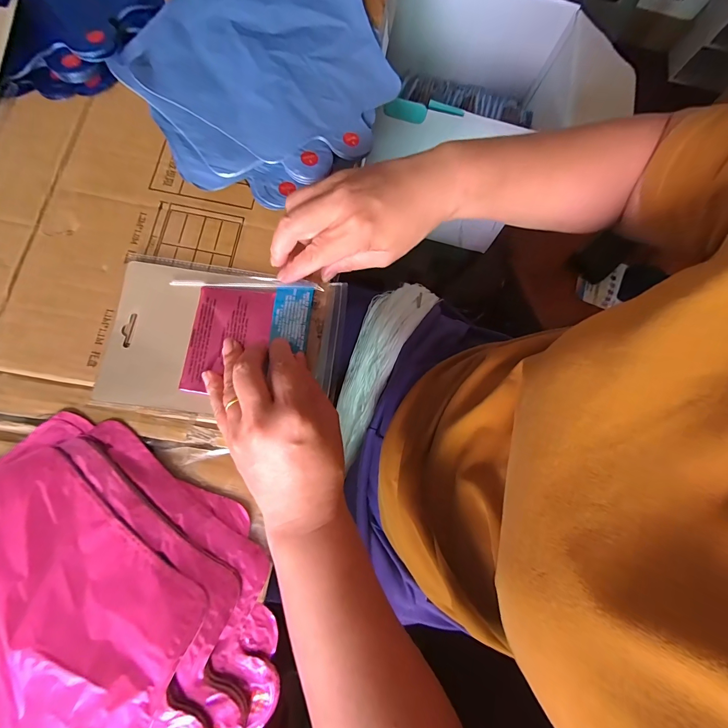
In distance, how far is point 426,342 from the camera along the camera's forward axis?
42.5 cm

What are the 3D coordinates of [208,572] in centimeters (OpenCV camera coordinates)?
(-10.7, 14.1, 23.3)

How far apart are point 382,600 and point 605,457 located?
0.523 feet

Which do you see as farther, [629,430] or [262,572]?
[262,572]

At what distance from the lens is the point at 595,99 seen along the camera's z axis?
0.52 meters

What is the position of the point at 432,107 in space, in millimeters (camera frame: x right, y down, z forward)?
(89, -339, 439)

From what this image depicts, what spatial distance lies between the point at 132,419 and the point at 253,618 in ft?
0.55

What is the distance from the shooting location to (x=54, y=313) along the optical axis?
25.9cm

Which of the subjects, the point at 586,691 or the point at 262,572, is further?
the point at 262,572

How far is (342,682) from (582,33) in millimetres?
795

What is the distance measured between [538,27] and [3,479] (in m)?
0.86

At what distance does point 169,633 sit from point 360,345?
36.7 centimetres

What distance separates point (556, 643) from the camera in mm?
154

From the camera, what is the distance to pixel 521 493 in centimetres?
19.6

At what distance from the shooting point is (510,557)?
19.1cm

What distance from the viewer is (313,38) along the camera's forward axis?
1.060 feet

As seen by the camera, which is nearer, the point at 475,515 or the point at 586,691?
the point at 586,691

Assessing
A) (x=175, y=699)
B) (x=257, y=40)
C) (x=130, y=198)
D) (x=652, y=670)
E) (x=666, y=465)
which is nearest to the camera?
(x=652, y=670)

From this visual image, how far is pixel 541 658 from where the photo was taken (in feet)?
0.53

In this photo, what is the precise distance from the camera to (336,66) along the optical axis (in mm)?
321

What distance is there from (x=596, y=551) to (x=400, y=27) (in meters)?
0.77

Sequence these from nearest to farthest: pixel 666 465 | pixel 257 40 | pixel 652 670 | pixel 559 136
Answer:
1. pixel 652 670
2. pixel 666 465
3. pixel 559 136
4. pixel 257 40

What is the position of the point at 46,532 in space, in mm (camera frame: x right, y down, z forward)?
(-214, 112, 225)
